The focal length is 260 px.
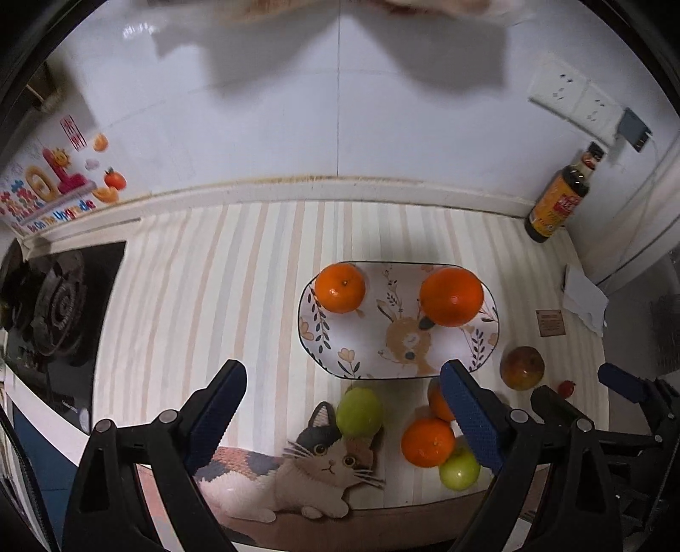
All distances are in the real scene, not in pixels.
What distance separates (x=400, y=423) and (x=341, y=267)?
8.27 inches

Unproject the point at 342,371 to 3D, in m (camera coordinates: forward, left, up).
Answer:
(0.297, -0.001, -0.098)

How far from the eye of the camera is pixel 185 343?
0.325 meters

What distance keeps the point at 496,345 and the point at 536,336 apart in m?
0.115

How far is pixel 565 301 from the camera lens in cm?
35.3

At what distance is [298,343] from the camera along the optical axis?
1.093ft

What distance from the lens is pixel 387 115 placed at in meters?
0.290

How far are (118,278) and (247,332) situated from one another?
311mm

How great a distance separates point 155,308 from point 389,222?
41.4 centimetres

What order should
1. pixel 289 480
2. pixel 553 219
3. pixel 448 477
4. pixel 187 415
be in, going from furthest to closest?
1. pixel 553 219
2. pixel 289 480
3. pixel 448 477
4. pixel 187 415

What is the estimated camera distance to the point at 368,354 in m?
0.321

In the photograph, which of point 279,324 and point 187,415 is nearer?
point 187,415

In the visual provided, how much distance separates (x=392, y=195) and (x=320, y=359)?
293 mm

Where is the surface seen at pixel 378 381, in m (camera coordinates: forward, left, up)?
(0.315, -0.047, -0.118)

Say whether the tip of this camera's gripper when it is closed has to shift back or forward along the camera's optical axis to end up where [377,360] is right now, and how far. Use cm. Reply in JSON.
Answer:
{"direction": "forward", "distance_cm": 18.6}

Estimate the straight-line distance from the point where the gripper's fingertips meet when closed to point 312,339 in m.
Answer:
0.190

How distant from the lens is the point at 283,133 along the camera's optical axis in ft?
1.038

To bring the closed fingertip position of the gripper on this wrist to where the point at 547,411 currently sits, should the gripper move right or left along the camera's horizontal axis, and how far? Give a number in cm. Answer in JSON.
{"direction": "right", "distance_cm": 11.8}

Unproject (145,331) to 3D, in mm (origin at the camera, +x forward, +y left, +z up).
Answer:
(328, 315, -70)

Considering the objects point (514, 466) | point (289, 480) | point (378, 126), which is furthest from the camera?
point (378, 126)

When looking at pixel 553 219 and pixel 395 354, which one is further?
pixel 553 219

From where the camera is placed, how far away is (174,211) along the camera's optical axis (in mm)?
425

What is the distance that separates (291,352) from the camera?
12.91 inches

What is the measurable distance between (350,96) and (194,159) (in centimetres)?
26.3

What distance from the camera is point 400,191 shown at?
0.411m

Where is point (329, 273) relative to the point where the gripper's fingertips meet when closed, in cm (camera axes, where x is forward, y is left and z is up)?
(18.0, 1.5, 5.2)
